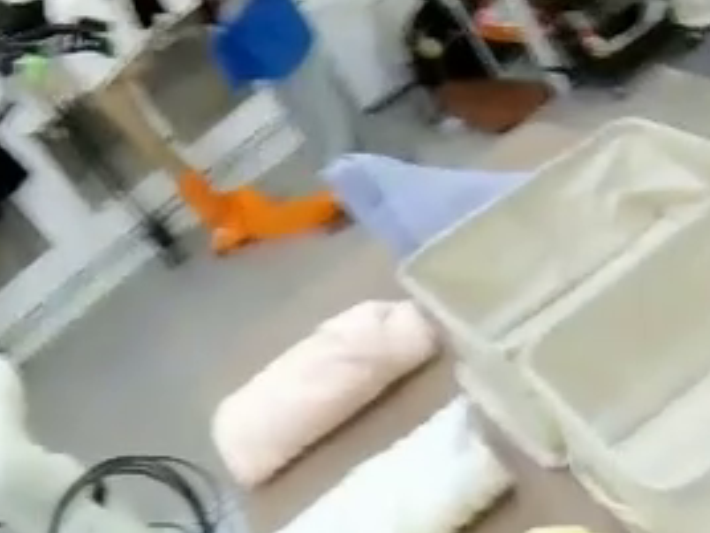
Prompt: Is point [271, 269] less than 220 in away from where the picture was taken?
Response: yes

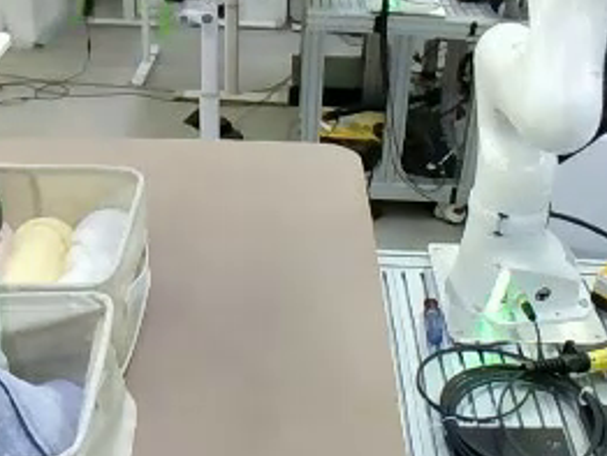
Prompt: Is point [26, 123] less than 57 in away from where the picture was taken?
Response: no

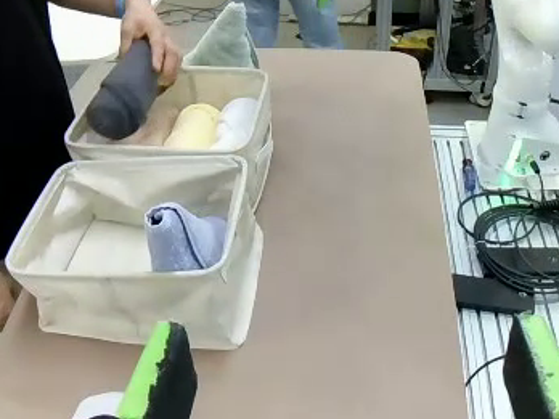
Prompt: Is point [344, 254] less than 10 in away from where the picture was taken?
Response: no

